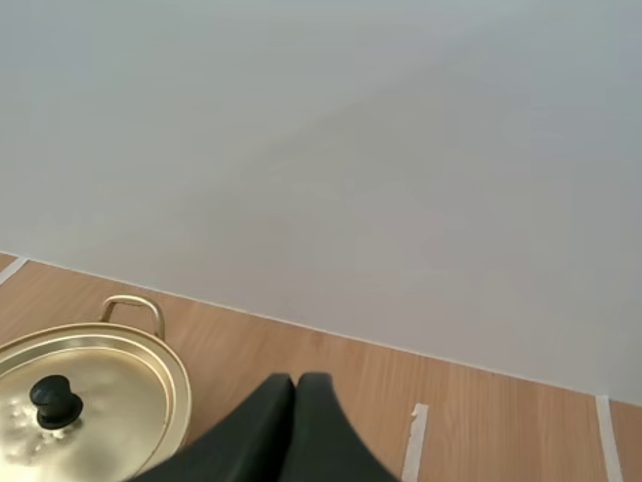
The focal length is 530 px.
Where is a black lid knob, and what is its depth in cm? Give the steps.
Location: (61, 405)
Edge pixels: (48, 376), (64, 424)
Size in the image = √((64 − 48)² + (424 − 376)²) = 51 px
Actual size ≈ 3.3 cm
Distance = focal length × actual size ÷ size in the image = 530 × 3.3 ÷ 51 = 34.3 cm
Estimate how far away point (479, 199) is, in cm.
41.2
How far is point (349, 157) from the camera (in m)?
0.416
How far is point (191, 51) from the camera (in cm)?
39.3
